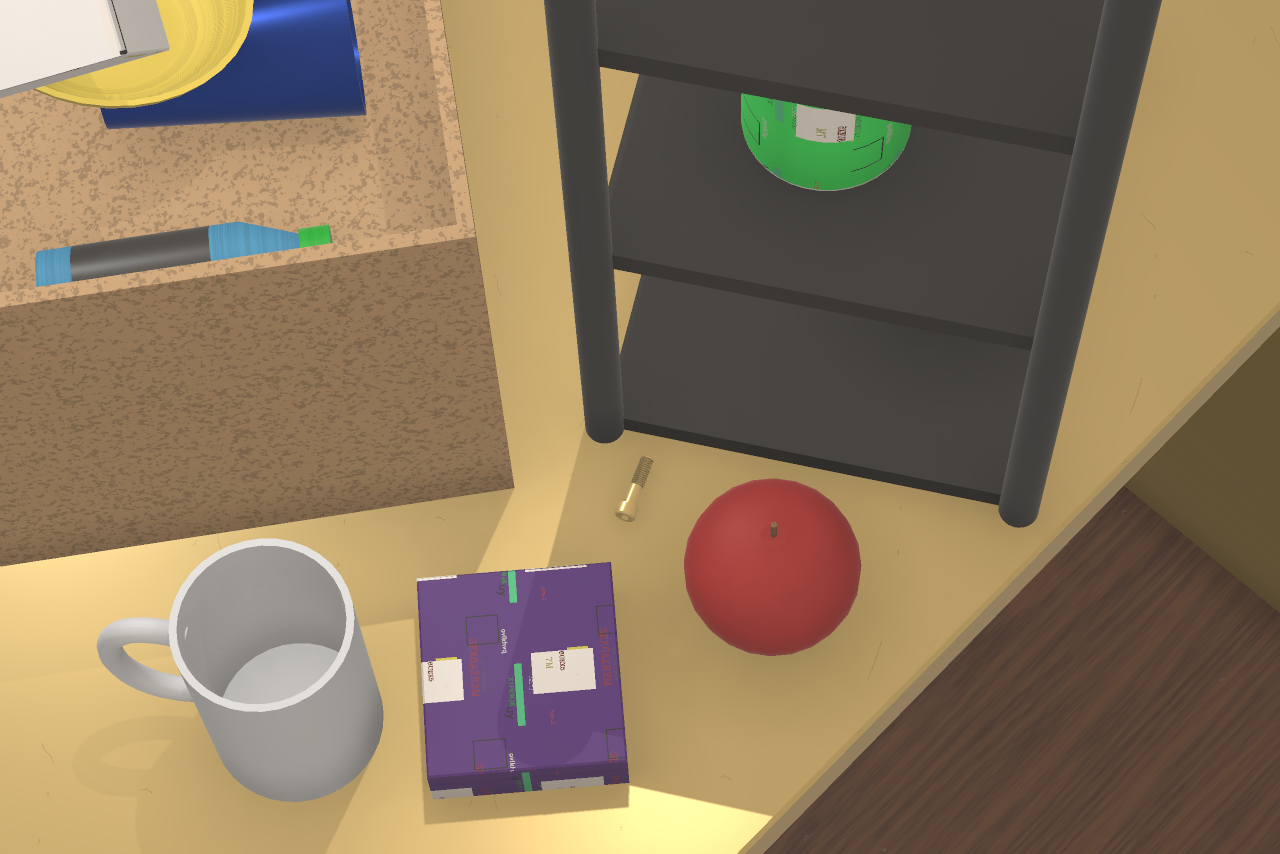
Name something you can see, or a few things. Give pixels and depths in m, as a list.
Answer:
- bolt (634, 491): 1.246 m
- mug (265, 653): 1.223 m

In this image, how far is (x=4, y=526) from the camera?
121.2 centimetres

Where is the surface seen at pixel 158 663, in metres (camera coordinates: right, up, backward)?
(-0.200, -0.098, -1.227)

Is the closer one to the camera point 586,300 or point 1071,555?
point 586,300

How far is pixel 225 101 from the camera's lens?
128.9 cm

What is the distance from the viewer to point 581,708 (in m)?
1.184

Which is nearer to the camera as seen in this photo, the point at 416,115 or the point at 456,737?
the point at 456,737

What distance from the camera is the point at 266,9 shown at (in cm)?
128.1

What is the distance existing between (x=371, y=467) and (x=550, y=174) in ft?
0.594

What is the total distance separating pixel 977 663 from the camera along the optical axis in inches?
85.15

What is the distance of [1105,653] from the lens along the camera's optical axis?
2.164m

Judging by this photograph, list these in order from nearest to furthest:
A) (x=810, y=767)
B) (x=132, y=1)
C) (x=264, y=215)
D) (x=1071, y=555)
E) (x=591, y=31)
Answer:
(x=591, y=31)
(x=132, y=1)
(x=810, y=767)
(x=264, y=215)
(x=1071, y=555)

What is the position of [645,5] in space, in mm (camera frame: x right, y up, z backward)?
(2, 143, -1003)

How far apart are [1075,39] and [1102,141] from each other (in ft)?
0.167

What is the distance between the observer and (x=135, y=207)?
4.319 ft

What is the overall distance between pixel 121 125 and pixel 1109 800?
1068 millimetres

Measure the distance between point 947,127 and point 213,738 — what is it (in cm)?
39.4

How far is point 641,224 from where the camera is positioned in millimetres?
1132
